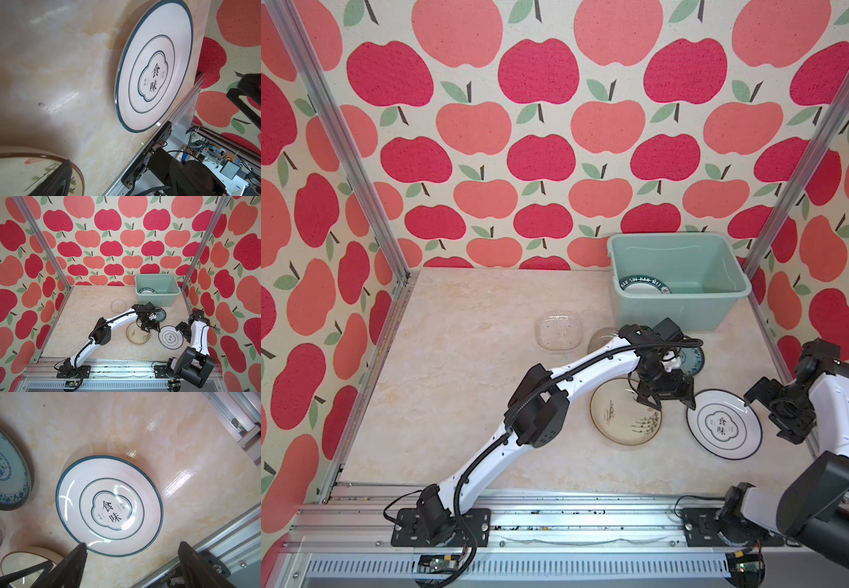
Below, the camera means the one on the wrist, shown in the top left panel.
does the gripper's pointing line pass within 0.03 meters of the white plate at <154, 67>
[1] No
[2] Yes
1
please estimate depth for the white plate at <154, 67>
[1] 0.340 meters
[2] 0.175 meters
2
